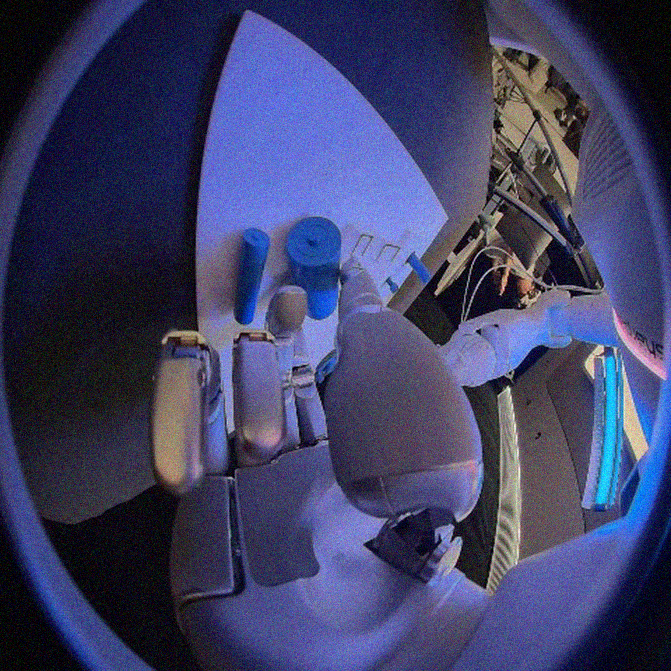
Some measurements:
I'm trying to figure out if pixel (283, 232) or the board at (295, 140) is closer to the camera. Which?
The board at (295, 140).
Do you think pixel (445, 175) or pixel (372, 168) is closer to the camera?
Pixel (372, 168).
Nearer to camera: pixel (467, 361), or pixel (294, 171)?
Pixel (294, 171).
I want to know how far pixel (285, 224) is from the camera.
103 mm.
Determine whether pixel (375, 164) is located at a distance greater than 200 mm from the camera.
No.
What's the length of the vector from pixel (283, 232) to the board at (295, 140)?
45 mm.
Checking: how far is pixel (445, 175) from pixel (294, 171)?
218 mm.
